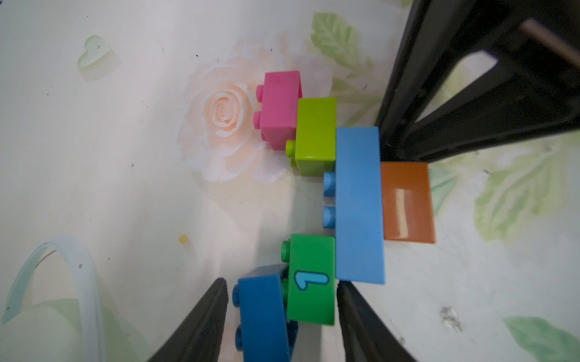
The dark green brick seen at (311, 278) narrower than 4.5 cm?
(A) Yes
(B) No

A

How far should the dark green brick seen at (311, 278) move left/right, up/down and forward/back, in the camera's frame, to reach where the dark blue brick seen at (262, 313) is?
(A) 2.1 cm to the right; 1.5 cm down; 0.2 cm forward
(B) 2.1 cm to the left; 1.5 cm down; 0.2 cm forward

B

